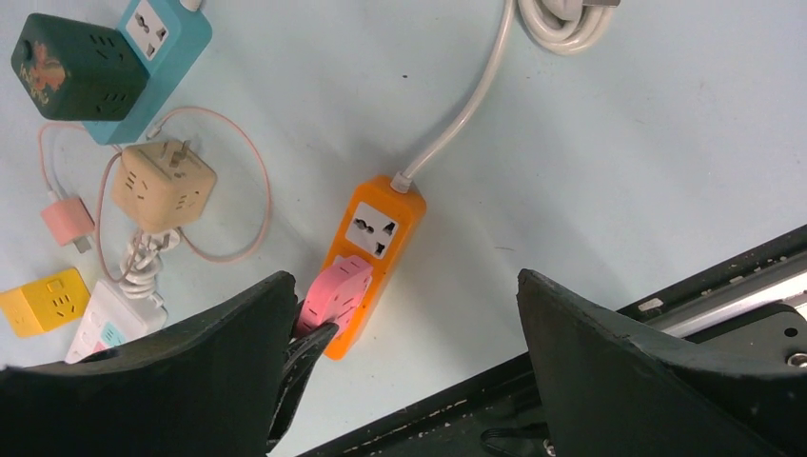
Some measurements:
Which side of the dark green plug at pixel <79, 70>, right or left as the camera sees it, would you poke so that it slides farther from the pink plug at pixel <340, 285>? right
For a person facing the camera, which one is on their right, the dark green plug at pixel <79, 70> or the pink plug at pixel <340, 285>? the dark green plug
